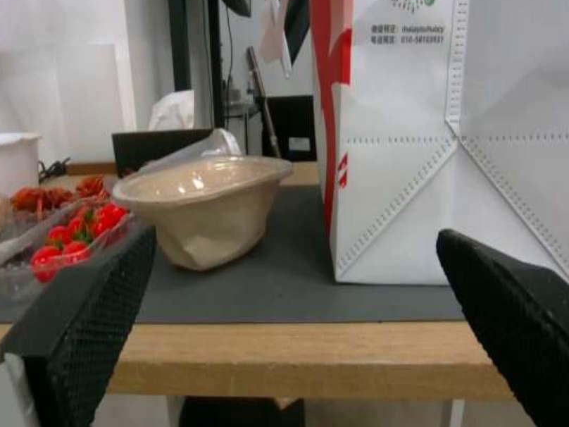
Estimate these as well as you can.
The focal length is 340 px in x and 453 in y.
In this photo, of pixel (316, 426) and pixel (405, 38), the one closer to the camera is pixel (405, 38).
The Euclidean distance from pixel (316, 426) to pixel (129, 354) measures 108.8 cm.
The photo places pixel (115, 148) at a depth of 72.4 cm.
